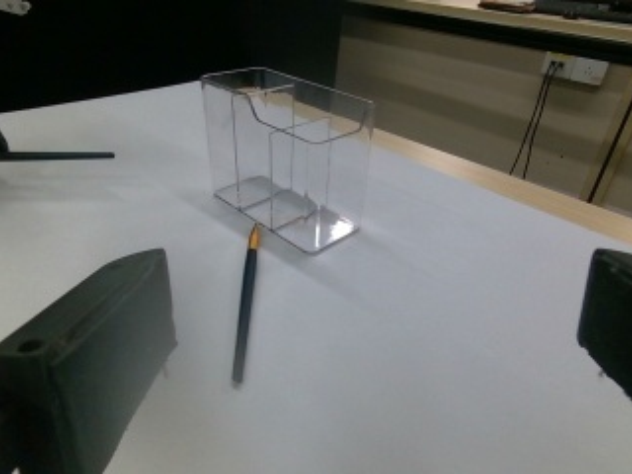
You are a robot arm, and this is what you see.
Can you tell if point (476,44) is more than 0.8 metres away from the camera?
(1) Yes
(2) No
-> (1) Yes
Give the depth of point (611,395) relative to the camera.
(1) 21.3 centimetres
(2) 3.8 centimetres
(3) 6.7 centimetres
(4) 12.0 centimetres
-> (1) 21.3 centimetres
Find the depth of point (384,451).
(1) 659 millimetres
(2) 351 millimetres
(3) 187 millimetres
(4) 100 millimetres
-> (3) 187 millimetres
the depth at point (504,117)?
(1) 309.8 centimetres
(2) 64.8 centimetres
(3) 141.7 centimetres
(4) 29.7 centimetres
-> (3) 141.7 centimetres
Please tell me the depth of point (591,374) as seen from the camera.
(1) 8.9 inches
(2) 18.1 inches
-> (1) 8.9 inches
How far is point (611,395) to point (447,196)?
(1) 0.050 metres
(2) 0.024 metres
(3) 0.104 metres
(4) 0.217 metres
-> (4) 0.217 metres
